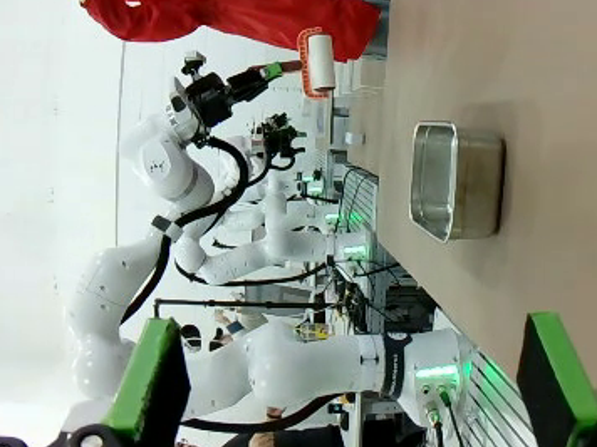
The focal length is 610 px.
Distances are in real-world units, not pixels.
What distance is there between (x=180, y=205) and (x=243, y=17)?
84.9 centimetres

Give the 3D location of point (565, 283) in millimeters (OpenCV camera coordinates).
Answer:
(216, 52, 460)

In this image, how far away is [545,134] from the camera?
0.501m

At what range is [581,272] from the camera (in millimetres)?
434

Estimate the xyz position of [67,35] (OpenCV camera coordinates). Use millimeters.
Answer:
(-1878, -1455, 4471)

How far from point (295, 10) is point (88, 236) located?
11.575ft

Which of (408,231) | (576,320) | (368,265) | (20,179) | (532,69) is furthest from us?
(20,179)

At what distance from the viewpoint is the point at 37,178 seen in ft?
14.988

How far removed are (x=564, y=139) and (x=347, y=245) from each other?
5.980 feet

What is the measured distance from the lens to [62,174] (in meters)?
4.614

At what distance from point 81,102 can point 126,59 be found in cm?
50.2

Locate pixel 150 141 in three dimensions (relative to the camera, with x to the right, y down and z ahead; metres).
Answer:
(-0.277, -0.148, 1.098)

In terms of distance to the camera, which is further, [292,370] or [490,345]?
[292,370]

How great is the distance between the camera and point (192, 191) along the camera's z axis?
1.132m

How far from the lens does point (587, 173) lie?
0.428 m

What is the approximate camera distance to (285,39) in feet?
5.868

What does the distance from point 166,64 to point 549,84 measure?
453.0 centimetres

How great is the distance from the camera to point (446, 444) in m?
1.115

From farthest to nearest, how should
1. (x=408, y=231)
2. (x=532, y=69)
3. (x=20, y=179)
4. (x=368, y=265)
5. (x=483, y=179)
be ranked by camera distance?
1. (x=20, y=179)
2. (x=368, y=265)
3. (x=408, y=231)
4. (x=483, y=179)
5. (x=532, y=69)

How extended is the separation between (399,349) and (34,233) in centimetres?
421.5

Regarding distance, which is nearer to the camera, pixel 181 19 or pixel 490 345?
pixel 490 345

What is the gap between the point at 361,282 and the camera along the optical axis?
7.418ft

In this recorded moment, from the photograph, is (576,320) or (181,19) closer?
(576,320)
